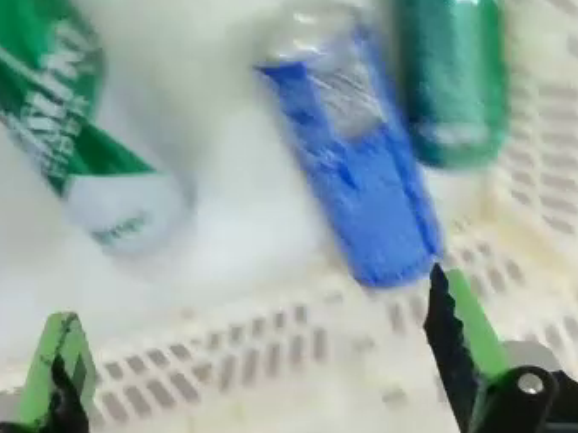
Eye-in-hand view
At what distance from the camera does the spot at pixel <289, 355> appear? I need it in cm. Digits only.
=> 29.4
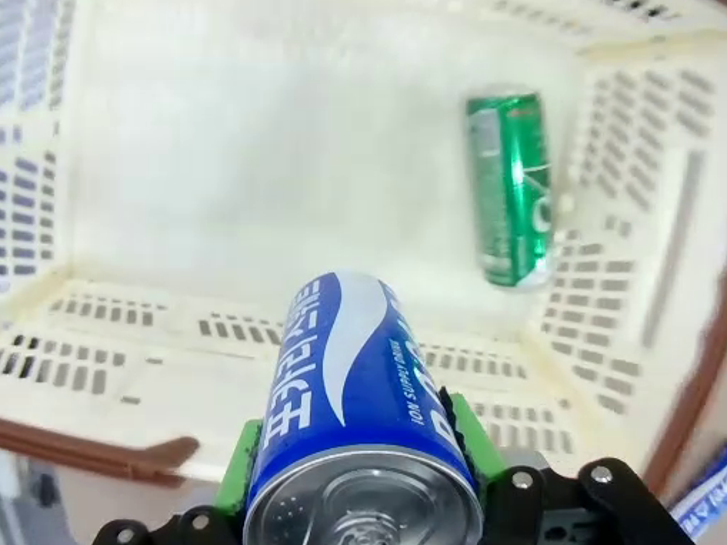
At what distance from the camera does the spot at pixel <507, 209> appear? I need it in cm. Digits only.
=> 32.6
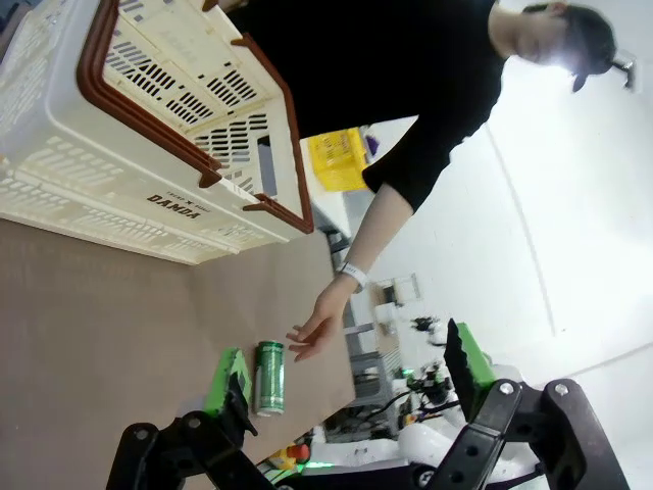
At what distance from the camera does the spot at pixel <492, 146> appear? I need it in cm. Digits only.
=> 441.8
